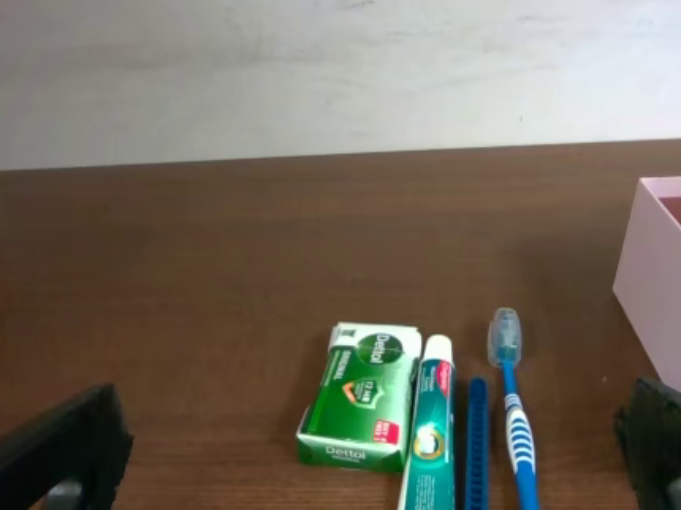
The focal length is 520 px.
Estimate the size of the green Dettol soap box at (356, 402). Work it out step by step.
Physical size ≈ 8.4 cm
Endpoints: (348, 467), (367, 325)
Size in pixels = √((367 - 348)² + (467 - 325)²) = 143 px
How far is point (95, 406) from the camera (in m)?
0.09
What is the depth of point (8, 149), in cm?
64.5
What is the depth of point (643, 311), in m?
0.34
